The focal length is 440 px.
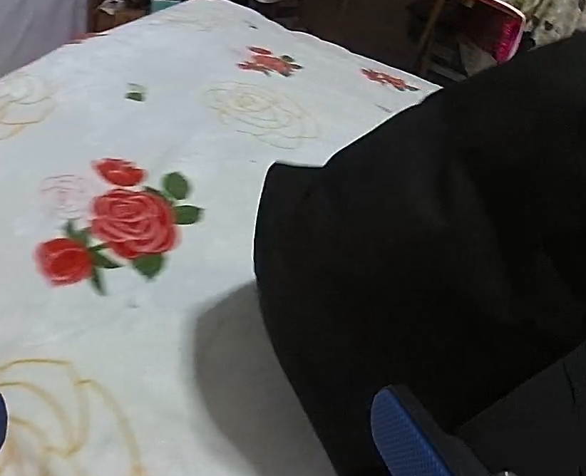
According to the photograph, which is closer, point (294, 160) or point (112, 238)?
point (112, 238)

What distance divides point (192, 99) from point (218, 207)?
243 millimetres

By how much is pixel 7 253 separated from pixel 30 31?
1.354 m

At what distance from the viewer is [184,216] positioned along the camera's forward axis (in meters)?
0.411

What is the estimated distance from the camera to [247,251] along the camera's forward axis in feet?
1.338

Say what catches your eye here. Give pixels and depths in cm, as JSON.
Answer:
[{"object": "floral bedspread", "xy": [52, 270], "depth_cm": 30.6}]

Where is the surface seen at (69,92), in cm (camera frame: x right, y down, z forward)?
(-27.2, -19.0, 47.8)

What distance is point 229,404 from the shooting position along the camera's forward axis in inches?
11.26

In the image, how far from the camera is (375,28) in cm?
160.1

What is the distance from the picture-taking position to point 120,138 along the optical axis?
0.463 metres

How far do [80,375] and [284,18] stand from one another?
5.829ft

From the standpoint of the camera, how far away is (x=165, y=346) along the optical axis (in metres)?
0.302

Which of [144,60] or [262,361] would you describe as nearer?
[262,361]

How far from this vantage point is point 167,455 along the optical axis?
0.802 feet

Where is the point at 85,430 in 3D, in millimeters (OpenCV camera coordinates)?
(-126, 123, 234)

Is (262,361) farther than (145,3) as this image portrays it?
No

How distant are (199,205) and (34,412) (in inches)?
10.28

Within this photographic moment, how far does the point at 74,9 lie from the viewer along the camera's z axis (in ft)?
4.624
